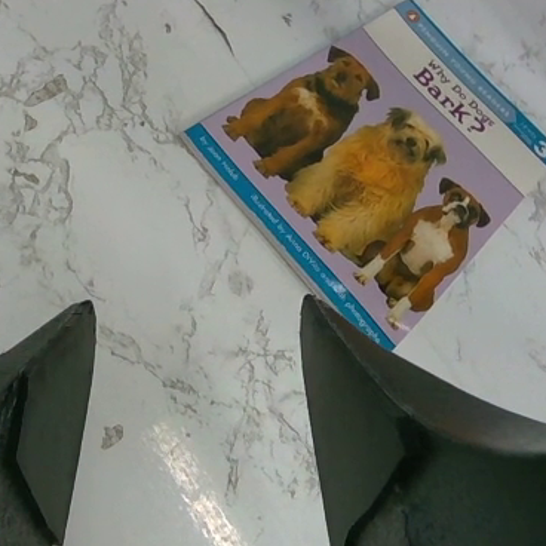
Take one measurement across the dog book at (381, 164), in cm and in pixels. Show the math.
True size: about 15.1 cm
Edges: (290, 71), (472, 257)
Size in pixels = sqrt((472 - 290)^2 + (257 - 71)^2) = 260 px
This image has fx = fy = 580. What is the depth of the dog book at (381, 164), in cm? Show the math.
Depth = focal length * true size / size in pixels = 580 * 15.1 / 260 = 33.7 cm
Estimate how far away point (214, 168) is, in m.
0.298
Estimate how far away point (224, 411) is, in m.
0.255
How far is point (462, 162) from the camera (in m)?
0.361
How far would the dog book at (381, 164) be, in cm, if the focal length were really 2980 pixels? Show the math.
Depth = focal length * true size / size in pixels = 2980 * 15.1 / 260 = 173.1 cm
